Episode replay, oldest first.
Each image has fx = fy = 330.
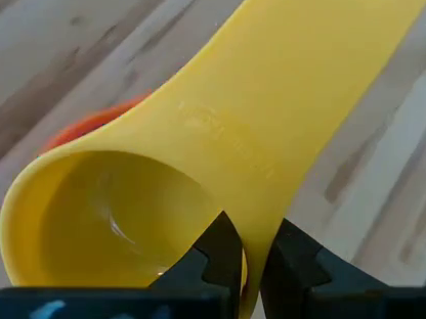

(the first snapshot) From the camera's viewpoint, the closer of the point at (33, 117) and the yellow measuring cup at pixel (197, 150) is the yellow measuring cup at pixel (197, 150).
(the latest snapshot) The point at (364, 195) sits 25.7 cm from the camera.
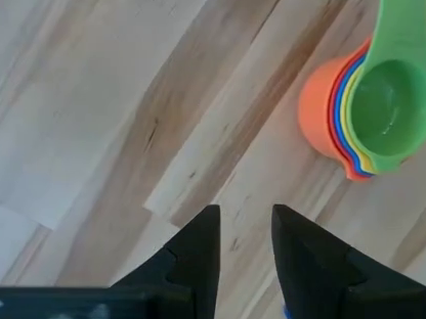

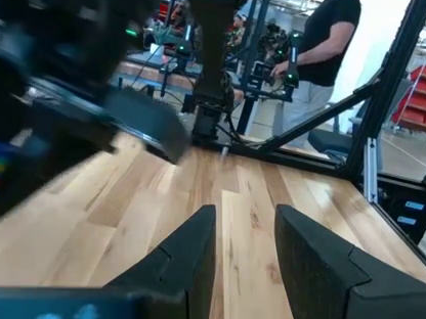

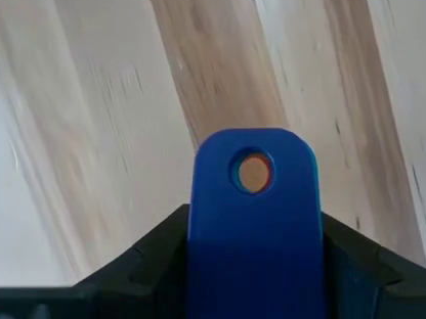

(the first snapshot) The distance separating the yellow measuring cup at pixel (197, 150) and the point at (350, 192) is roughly 20.6 cm.
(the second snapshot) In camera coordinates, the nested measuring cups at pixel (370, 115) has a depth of 23.3 cm.
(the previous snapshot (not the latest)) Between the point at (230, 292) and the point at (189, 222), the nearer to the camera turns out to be the point at (189, 222).
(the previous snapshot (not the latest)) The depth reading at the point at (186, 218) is 46.4 cm.
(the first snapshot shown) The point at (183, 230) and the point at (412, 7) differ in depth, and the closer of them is the point at (412, 7).
